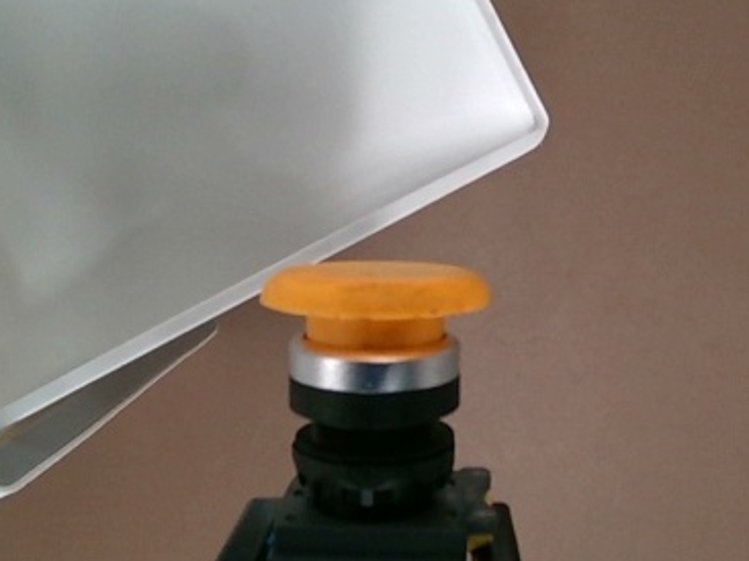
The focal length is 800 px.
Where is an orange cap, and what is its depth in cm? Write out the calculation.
Pixel: (363, 308)
Opposite edges: (271, 308), (481, 308)
Size in pixels = 481 - 271 = 210 px
True size ≈ 3.6 cm
Distance from the camera = focal length * true size / size in pixels = 800 * 3.6 / 210 = 13.7 cm
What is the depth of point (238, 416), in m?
0.476
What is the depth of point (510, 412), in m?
0.485
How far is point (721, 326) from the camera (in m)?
0.489
